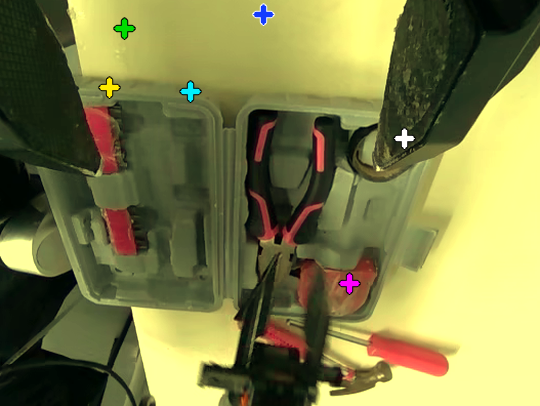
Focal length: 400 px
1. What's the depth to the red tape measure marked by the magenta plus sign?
That's 31.3 centimetres.
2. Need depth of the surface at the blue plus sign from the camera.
Close to 21.1 centimetres.
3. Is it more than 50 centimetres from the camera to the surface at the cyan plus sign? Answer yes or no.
No
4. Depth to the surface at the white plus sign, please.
It's about 8.0 centimetres away.
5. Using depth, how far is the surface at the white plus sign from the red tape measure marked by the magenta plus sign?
The distance is about 24.8 centimetres.
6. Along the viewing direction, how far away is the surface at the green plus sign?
21.8 centimetres, roughly.
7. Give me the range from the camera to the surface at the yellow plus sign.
I'd estimate 23.0 centimetres.
